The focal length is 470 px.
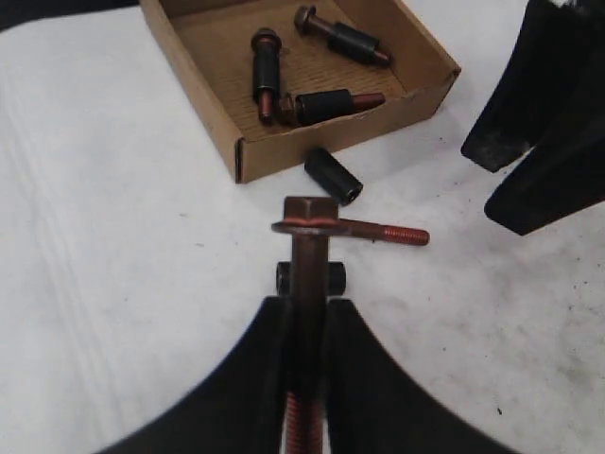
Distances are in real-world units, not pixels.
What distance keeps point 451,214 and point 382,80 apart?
11.5cm

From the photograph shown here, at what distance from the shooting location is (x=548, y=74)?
7.61 inches

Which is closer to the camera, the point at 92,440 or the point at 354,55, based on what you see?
the point at 92,440

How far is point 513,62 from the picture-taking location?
199 millimetres

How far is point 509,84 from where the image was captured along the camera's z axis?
0.20 m

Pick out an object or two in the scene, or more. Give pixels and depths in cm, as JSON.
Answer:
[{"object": "bolt", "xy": [306, 247], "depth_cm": 12.2}]

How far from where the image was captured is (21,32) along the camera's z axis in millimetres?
316

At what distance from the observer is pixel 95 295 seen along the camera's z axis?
0.23 meters

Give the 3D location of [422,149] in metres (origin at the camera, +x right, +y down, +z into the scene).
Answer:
(0.079, -0.038, 0.309)

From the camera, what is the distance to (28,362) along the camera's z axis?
0.690ft

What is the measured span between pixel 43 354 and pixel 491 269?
233 mm

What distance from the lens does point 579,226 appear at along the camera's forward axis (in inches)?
11.54

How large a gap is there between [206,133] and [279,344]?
8.73 inches

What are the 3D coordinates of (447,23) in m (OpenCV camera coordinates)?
(0.118, -0.151, 0.386)

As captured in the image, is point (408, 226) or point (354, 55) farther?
point (354, 55)

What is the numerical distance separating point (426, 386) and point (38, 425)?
17.4 cm

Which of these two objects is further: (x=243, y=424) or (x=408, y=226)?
(x=408, y=226)

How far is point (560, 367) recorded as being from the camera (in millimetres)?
243
